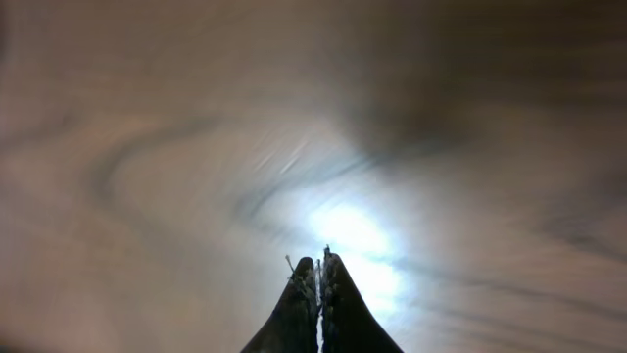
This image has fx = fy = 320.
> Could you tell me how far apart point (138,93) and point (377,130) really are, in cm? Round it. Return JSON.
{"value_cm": 12}
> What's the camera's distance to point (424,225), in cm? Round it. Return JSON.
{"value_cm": 14}
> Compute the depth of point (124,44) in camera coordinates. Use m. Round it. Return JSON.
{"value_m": 0.16}
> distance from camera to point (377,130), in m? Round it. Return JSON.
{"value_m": 0.13}
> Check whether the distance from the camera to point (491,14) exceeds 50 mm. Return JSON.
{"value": true}
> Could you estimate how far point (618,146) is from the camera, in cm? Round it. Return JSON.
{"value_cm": 11}
